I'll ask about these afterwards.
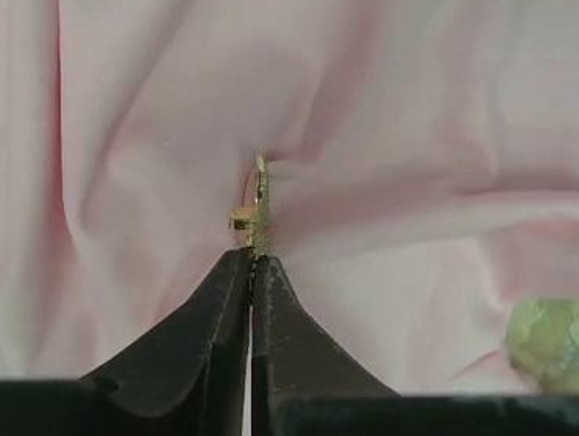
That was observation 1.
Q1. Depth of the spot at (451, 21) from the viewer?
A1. 173 millimeters

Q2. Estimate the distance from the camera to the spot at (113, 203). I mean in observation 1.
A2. 205 millimeters

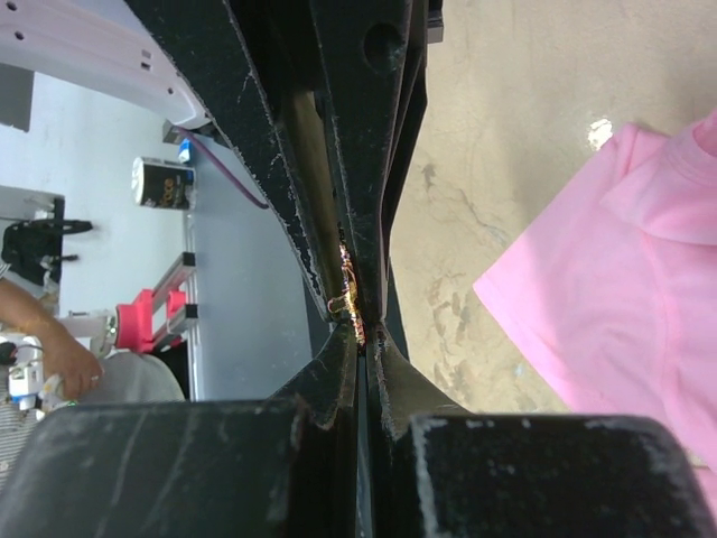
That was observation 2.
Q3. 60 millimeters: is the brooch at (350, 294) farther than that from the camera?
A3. yep

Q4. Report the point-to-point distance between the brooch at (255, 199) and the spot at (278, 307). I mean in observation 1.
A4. 95 millimeters

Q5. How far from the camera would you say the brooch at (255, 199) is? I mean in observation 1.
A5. 199 millimeters

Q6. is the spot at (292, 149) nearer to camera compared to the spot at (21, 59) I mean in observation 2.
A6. yep

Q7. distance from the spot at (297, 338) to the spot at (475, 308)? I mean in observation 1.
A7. 140 millimeters

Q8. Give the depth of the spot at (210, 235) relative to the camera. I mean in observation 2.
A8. 831 millimeters

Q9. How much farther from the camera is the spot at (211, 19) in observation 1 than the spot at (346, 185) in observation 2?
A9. 68 millimeters

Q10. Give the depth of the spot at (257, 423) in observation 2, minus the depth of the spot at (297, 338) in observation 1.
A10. -60 millimeters

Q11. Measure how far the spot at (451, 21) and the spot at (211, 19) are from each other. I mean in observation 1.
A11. 70 millimeters

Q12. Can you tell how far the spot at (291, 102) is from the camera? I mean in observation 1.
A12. 186 millimeters

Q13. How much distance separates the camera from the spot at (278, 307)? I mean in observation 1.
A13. 107 millimeters

